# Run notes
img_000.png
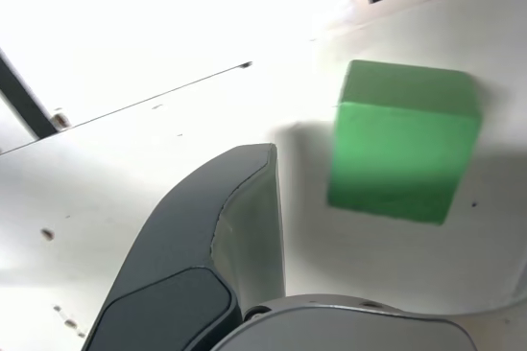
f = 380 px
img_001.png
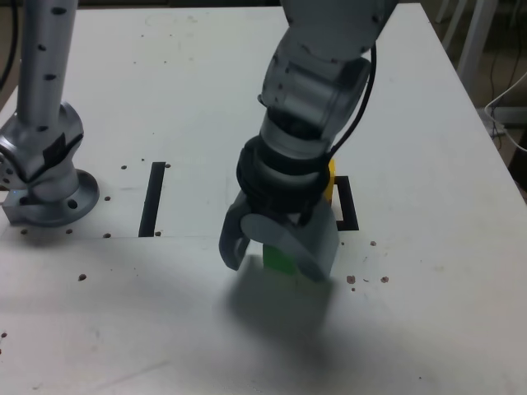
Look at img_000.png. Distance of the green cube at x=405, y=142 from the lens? Roughly 10.8 centimetres
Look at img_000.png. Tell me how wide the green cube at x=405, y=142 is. Roughly 3.9 centimetres
